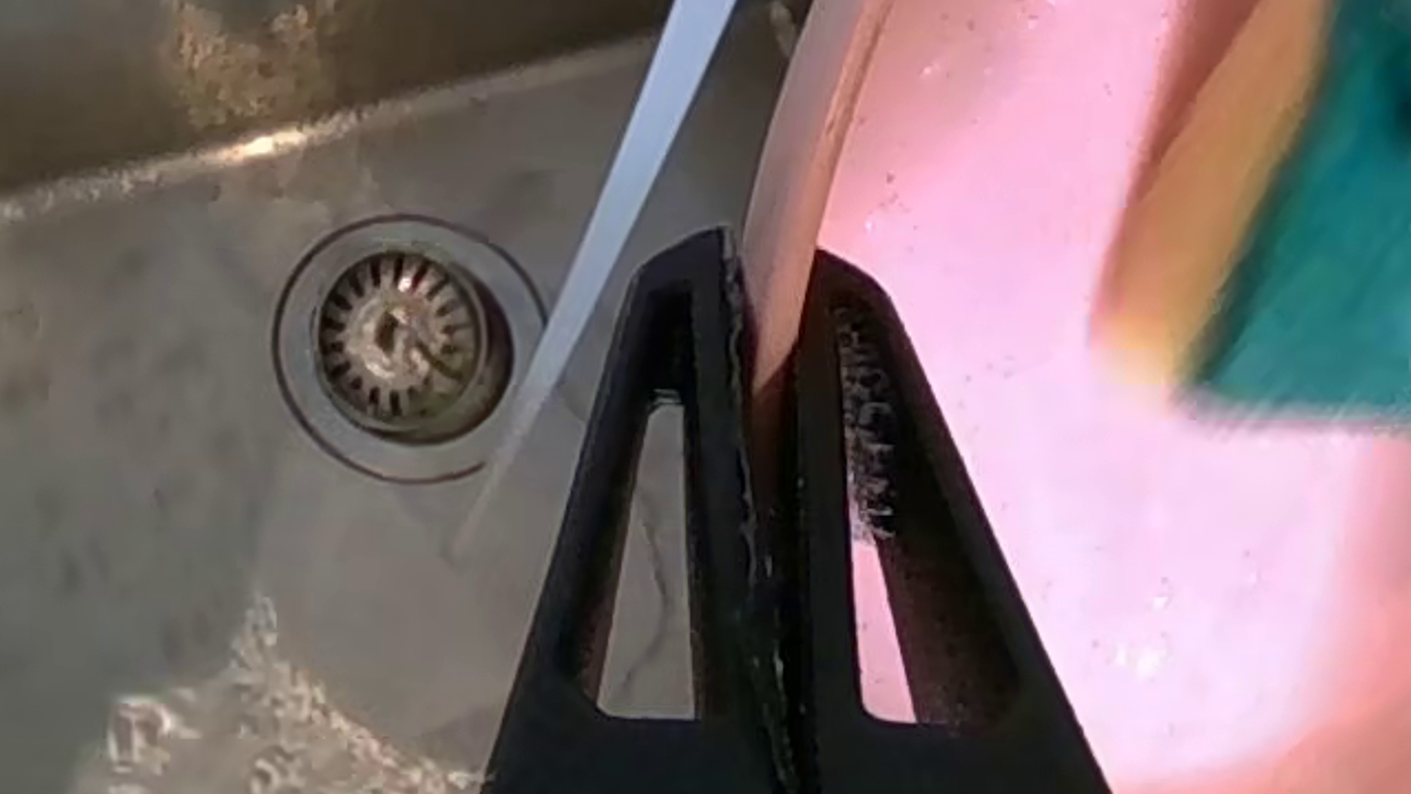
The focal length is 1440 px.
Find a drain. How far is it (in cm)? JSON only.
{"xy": [412, 317], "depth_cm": 62.4}
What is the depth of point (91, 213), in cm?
59.8
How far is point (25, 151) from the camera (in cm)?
55.9
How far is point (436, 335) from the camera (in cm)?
62.5
